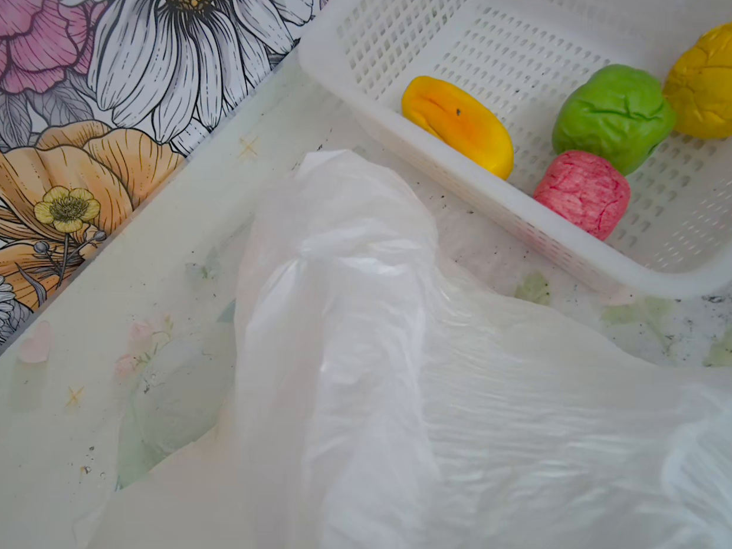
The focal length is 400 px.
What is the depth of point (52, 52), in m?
0.365
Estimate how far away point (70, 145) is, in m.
0.424
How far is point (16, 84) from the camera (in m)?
0.364
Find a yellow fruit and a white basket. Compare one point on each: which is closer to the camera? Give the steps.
Yellow fruit: pixel (440, 107), depth ≈ 35.0 cm
White basket: pixel (719, 195), depth ≈ 29.6 cm
Comparison: 29.6 < 35.0
Closer to the camera: white basket
